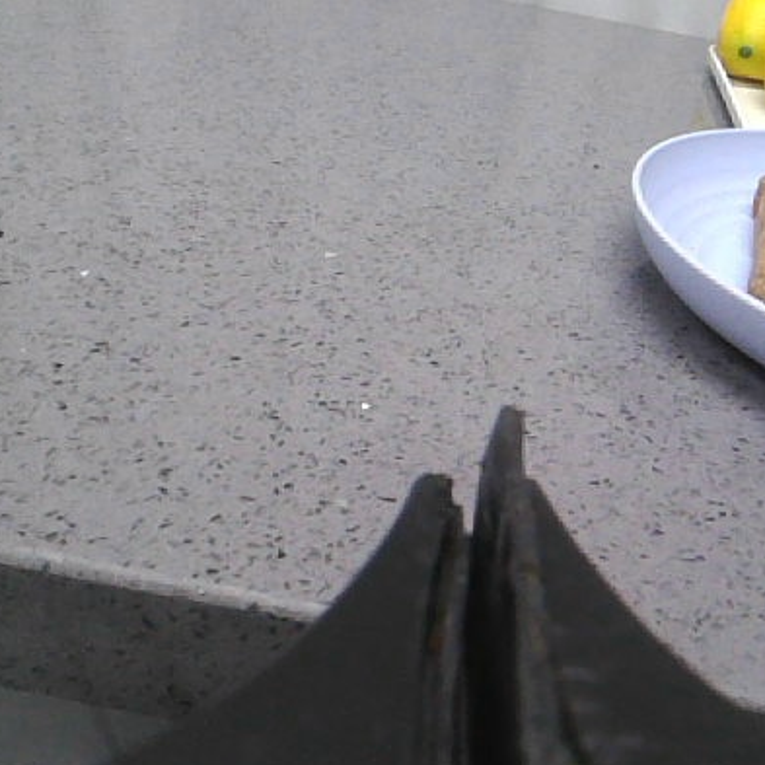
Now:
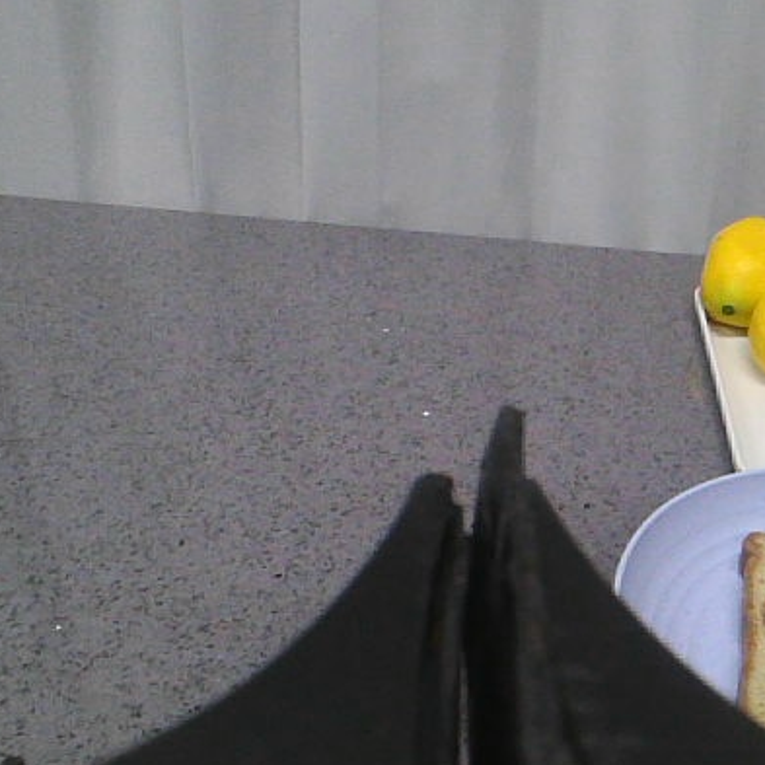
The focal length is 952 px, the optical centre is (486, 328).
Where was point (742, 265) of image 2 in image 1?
[764, 8]
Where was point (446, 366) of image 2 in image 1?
[452, 67]
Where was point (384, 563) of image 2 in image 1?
on the gripper
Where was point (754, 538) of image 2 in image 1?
out of view
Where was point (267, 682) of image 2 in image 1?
on the gripper
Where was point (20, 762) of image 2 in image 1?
out of view
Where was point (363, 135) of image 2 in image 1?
out of view
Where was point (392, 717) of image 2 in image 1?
on the gripper
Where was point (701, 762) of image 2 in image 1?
on the gripper
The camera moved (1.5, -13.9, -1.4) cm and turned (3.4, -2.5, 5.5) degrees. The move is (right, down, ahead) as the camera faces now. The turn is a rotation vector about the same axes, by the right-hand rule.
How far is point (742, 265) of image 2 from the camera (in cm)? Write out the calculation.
In image 1: (764, 8)
Lens distortion: small
Corrected for the turn = (764, 8) rotated by (-3.4, 2.5, -5.5) degrees = (775, 39)
Parallax in y = 39 - 265 = -226 px
Pixels from centre = 39 - 328 = -289 px
Depth = (focal length · move down - pixels from centre · move ahead) / parallax = (952 · (-13.9) - (-289) · (-1.4)) / (-226) = (-13232.8 - 404.6) / (-226) = -13637.4 / (-226) = 60.3 cm
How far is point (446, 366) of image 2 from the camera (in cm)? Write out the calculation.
In image 1: (452, 67)
Lens distortion: small
Corrected for the turn = (452, 67) rotated by (-3.4, 2.5, -5.5) degrees = (472, 129)
Parallax in y = 129 - 366 = -237 px
Pixels from centre = 129 - 328 = -199 px
Depth = (focal length · move down - pixels from centre · move ahead) / parallax = (952 · (-13.9) - (-199) · (-1.4)) / (-237) = (-13232.8 - 278.6) / (-237) = -13511.4 / (-237) = 57.0 cm
